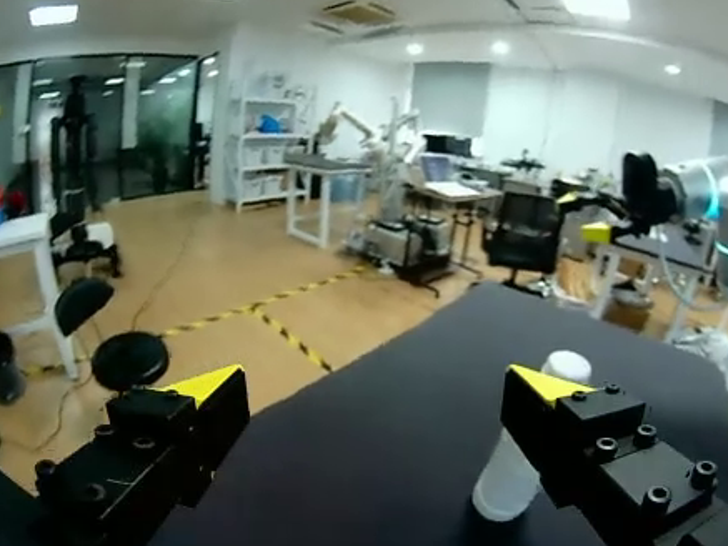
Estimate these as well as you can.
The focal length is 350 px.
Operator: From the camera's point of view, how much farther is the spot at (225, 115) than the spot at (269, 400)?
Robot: 2.12 m
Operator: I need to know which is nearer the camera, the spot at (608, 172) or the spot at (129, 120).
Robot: The spot at (608, 172)
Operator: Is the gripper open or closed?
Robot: The gripper is open, with a wide gap between its two jaws.
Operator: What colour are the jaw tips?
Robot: Yellow and black
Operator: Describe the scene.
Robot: This is a bright indoor lab or workshop seen from behind a gripper's two jaws, with a dark table in front. Robot arms, desks, a black office chair and a white shelving unit stand around the room. Striped tape marks the wooden-looking floor, and there are dark glass panels on the left.
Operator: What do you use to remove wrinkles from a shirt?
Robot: An iron
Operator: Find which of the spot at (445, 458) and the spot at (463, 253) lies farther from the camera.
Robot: The spot at (463, 253)
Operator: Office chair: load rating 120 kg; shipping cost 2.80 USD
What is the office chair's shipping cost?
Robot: 2.80 USD
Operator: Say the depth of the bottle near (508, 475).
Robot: 0.27 m
